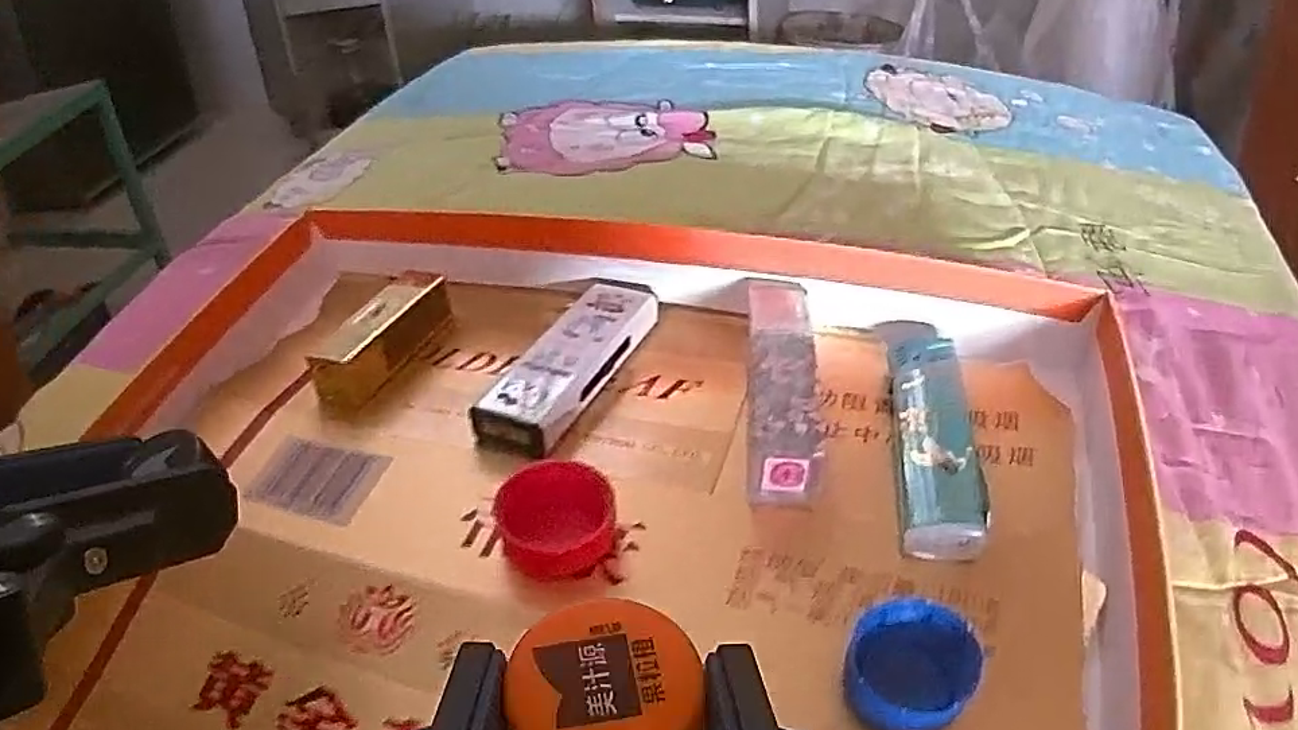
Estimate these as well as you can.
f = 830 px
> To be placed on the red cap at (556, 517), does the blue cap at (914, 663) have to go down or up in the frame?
Up.
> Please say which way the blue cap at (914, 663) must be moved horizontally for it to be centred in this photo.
Left.
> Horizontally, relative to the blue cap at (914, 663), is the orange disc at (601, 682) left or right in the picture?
Left.
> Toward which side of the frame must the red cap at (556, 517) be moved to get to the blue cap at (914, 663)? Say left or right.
Right.
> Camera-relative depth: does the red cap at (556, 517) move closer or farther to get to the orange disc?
Closer.
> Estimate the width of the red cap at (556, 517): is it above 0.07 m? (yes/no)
No.
